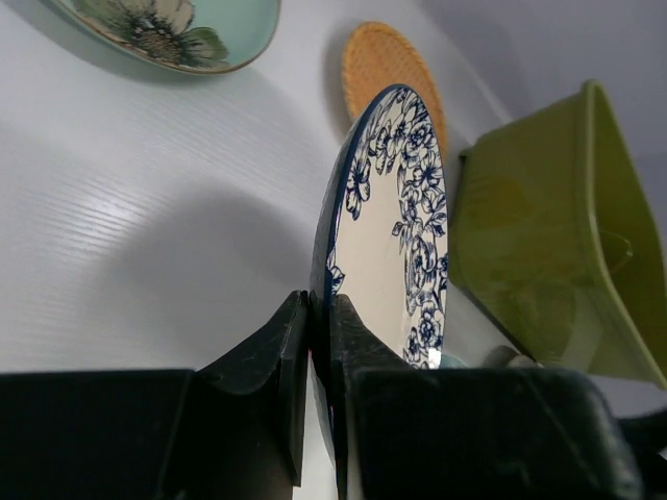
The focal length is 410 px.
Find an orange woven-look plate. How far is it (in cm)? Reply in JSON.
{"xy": [380, 59], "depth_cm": 42.5}
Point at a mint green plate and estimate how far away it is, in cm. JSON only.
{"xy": [204, 36], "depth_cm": 28.1}
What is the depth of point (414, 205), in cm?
23.9
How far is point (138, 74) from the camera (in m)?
0.251
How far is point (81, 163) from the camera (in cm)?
22.3
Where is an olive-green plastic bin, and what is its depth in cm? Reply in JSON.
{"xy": [554, 242], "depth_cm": 38.4}
